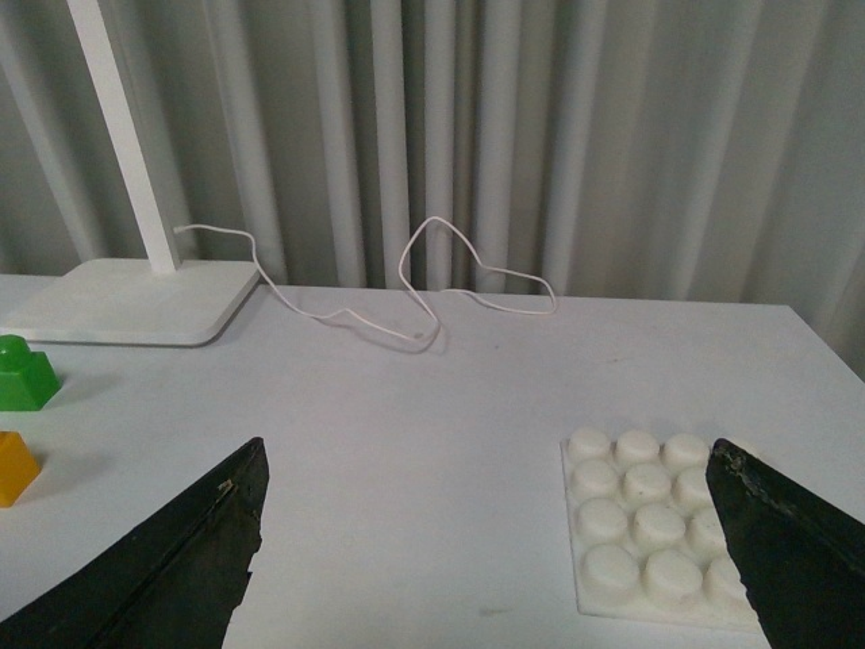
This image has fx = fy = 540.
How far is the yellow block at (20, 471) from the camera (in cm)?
35.4
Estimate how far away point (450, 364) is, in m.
0.479
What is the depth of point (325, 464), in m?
0.377
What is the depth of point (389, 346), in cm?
50.3
